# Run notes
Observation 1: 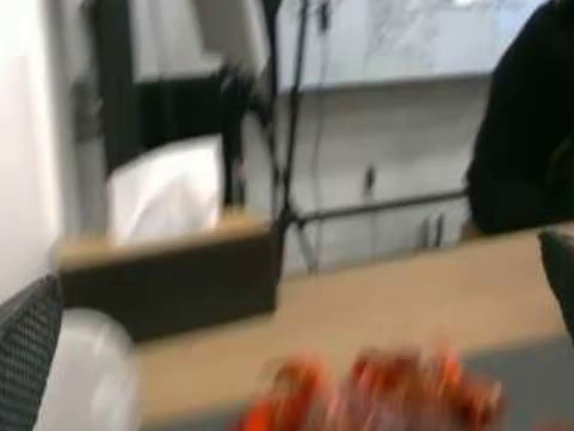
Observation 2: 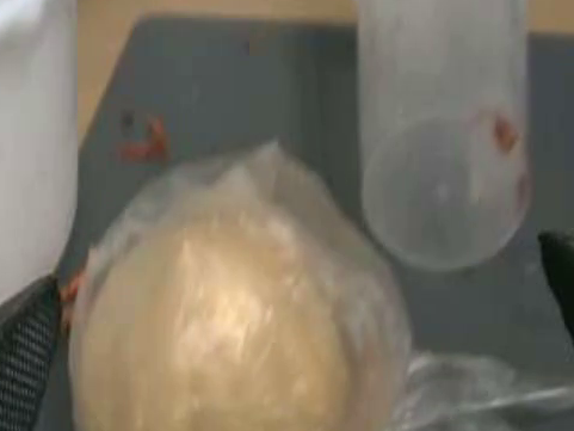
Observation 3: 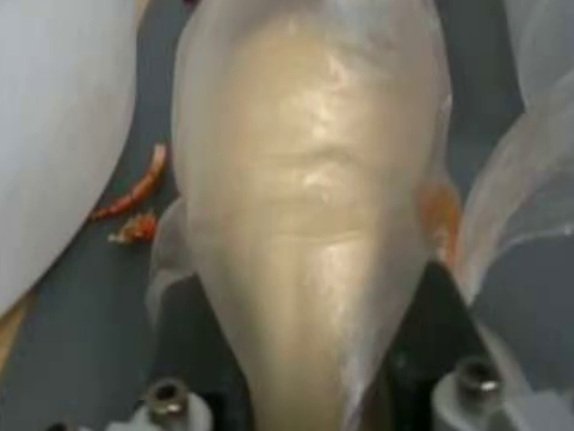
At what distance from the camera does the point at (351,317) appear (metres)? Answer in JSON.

{"value_m": 0.09}

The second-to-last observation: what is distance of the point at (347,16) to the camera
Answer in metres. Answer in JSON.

{"value_m": 0.41}

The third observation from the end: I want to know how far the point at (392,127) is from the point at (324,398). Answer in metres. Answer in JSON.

{"value_m": 2.75}

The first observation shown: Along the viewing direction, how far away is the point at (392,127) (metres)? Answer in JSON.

{"value_m": 3.07}

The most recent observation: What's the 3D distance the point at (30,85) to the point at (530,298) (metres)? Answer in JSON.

{"value_m": 0.12}

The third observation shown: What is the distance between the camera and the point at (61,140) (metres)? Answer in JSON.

{"value_m": 0.14}

